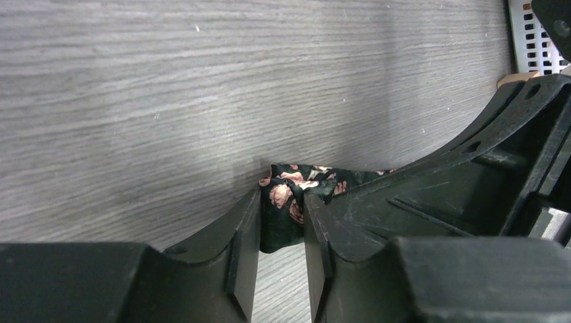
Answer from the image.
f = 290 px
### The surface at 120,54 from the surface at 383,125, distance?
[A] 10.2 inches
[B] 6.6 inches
B

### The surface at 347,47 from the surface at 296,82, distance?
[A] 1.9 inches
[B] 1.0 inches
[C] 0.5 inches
A

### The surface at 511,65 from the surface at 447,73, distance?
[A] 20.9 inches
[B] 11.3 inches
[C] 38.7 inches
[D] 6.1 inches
D

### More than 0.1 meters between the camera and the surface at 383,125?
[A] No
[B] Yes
B

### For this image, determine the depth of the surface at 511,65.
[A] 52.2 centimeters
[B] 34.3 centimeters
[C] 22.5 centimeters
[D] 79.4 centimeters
B

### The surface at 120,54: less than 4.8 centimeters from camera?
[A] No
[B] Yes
A

